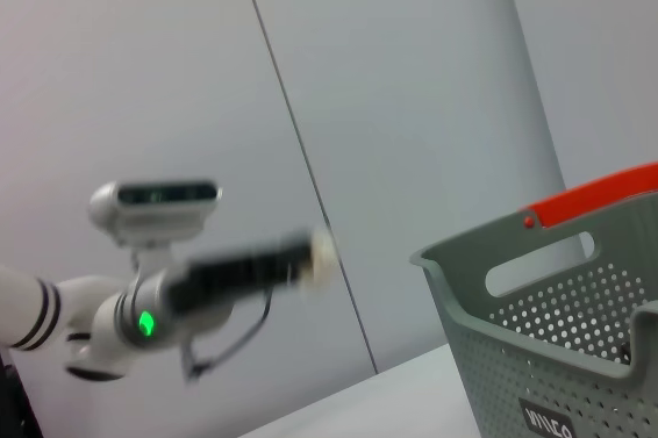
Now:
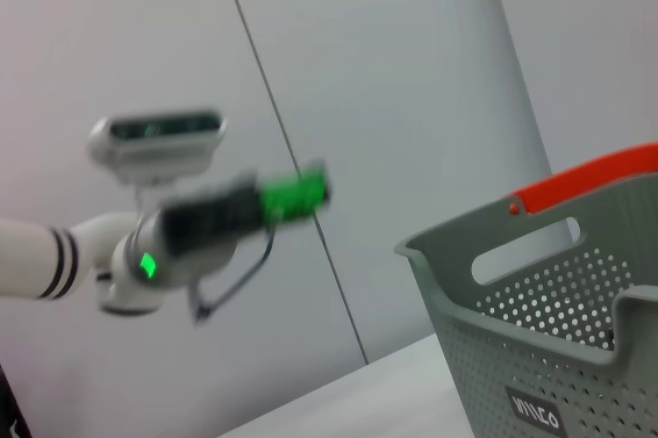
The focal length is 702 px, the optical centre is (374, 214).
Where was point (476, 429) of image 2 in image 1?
out of view
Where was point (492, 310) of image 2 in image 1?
[505, 323]
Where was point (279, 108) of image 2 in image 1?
[296, 117]
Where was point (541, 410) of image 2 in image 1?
[554, 423]
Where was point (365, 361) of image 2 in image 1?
[374, 370]
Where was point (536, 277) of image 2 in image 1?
[550, 290]
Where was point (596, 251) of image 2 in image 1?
[610, 266]
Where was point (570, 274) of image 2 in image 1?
[583, 289]
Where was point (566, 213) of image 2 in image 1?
[581, 227]
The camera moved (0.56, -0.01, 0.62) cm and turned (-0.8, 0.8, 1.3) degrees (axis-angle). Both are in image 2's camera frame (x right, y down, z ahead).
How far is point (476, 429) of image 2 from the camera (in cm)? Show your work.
Same point in image 1: out of view, so can't triangulate
Depth ≈ 53.8 cm
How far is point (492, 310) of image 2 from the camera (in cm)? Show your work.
Same point in image 1: (505, 323)
Lens distortion: small
Without the rotation = (505, 323) rotated by (0.8, -0.8, -1.3) degrees = (497, 310)
Shift in x = 497 - 492 = 5 px, too small to triangulate
Depth ≈ 60.9 cm
